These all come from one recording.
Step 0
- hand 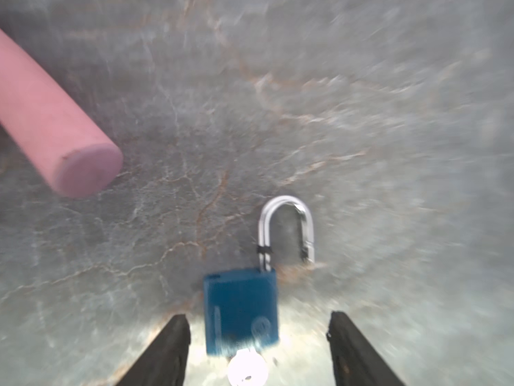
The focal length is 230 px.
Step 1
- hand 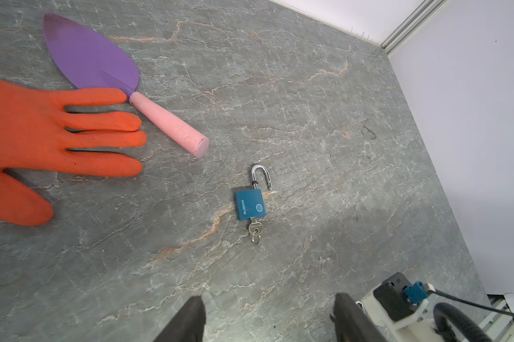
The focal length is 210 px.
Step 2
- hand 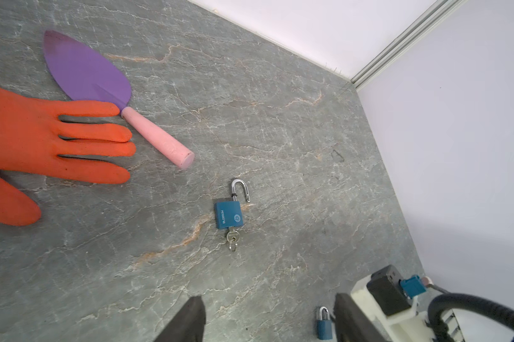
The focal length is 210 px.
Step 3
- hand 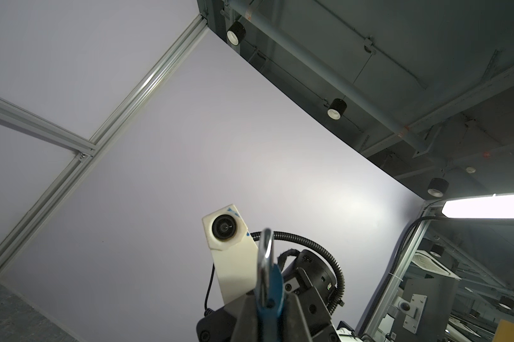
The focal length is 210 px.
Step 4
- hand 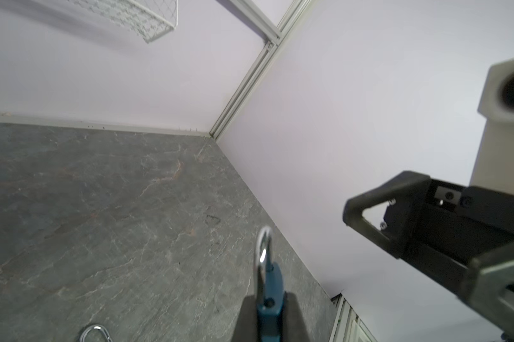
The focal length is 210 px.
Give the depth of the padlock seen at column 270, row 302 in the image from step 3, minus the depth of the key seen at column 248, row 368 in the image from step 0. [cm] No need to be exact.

-4 cm

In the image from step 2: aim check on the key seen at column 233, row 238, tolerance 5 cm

No

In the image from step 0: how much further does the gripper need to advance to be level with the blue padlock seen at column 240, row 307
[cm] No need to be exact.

Approximately 2 cm

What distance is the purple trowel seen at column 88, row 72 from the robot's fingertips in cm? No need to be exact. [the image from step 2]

Approximately 34 cm

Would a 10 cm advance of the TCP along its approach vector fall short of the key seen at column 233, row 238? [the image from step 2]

Yes

